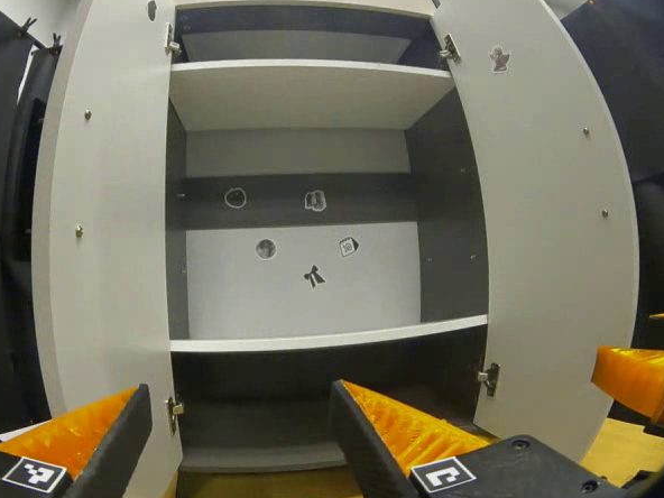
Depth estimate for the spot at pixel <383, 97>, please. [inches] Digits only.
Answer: 24
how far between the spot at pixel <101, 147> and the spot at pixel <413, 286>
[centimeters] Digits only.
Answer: 67
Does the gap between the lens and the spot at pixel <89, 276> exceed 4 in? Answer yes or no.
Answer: yes
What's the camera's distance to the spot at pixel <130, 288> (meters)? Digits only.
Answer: 0.29
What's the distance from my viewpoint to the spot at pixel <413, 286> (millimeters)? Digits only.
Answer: 766
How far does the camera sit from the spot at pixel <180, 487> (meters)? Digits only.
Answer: 0.38
